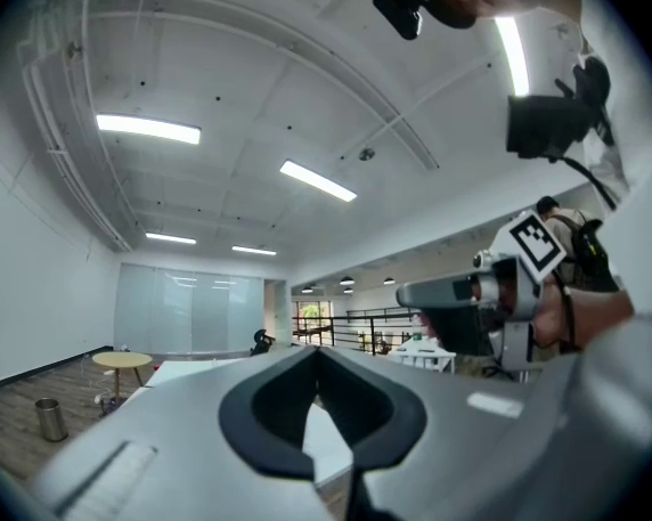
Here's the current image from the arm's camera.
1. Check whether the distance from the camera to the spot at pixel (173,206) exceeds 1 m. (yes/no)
yes
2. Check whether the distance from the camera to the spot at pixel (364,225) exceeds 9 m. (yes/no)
no
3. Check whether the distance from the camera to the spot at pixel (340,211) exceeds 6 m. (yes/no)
no
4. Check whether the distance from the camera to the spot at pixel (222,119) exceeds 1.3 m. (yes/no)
yes
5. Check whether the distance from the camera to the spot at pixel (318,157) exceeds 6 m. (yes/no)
no
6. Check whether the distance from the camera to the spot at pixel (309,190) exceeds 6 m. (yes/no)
no
